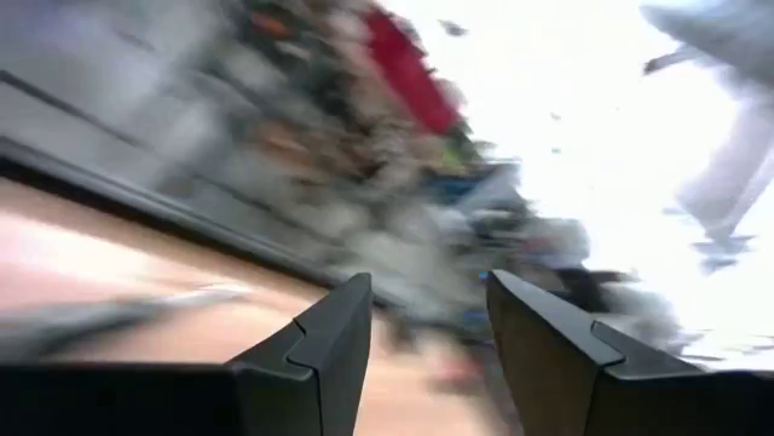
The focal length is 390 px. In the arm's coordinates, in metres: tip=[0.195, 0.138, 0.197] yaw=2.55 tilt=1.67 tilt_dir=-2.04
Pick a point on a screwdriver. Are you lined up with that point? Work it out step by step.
Screwdriver: pixel (44, 328)
Where the gripper would land if it went straight down: below the picture
Error right in the picture ≈ -0.077 m
Error up in the picture ≈ 0.093 m
Picture right, in the arm's axes = (cos(yaw), sin(yaw)) = (cos(2.55), sin(2.55)) = (-0.830, 0.558)
Picture up, in the arm's axes = (-sin(yaw), cos(yaw)) = (-0.558, -0.830)
Move = error right · picture right + error up · picture up = -0.077 · (-0.830, 0.558) + 0.093 · (-0.558, -0.830) = (0.012, -0.120) m
New position = tip + move = (0.195, 0.138) + (0.012, -0.120) = (0.207, 0.018) m
Length of the move = √(0.012² + (-0.120)²) = 0.121 m
Lined up (within 0.02 m)? 0.121 ≥ 0.02, so no
